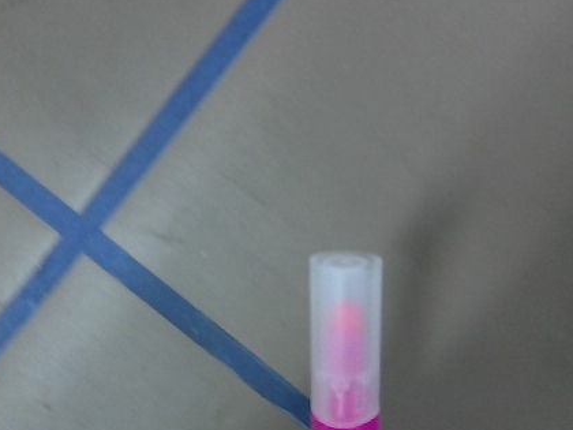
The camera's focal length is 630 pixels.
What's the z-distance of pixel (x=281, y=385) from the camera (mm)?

Somewhere near 229 millimeters.

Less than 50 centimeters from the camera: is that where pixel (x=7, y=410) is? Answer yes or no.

yes

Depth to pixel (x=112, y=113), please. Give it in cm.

Pixel (x=112, y=113) sits about 23 centimeters away.

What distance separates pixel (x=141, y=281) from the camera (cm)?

Depth: 23 centimeters.

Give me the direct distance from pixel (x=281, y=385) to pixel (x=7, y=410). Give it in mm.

roughly 105 millimeters

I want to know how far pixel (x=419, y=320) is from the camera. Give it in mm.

224 millimeters, roughly.

